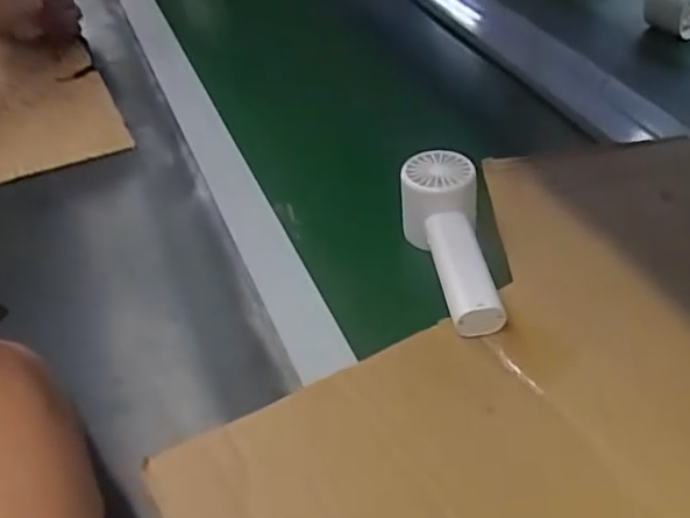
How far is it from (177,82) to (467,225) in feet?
1.328

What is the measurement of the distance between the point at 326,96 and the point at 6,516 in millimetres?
830

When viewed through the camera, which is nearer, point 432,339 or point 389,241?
point 432,339

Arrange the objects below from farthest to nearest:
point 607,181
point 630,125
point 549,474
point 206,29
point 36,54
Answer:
point 206,29, point 36,54, point 630,125, point 607,181, point 549,474

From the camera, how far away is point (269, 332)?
0.535 metres

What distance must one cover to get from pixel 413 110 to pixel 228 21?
0.956 feet

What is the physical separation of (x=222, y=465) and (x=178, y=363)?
0.689 ft

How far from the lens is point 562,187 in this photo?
1.739 ft

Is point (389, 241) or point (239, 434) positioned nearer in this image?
point (239, 434)

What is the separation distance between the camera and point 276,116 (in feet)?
3.592

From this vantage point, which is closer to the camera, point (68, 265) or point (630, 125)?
point (68, 265)

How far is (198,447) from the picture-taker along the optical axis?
35.9 centimetres

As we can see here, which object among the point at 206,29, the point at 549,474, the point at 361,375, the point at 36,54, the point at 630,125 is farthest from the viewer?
the point at 206,29

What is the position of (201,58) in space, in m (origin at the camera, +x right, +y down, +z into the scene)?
(-0.205, -0.297, 1.083)

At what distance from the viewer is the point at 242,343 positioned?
0.539 meters

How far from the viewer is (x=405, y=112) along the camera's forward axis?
0.959 m

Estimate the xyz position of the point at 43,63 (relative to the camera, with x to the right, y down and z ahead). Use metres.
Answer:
(-0.303, -0.198, 0.774)

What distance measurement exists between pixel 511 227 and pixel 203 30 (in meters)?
0.724

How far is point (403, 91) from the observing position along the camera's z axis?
38.13 inches

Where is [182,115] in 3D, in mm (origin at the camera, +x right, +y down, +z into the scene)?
(-158, -142, 727)

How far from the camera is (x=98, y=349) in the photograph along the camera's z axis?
558mm

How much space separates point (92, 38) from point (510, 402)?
0.696 metres

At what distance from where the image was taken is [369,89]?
0.993 meters
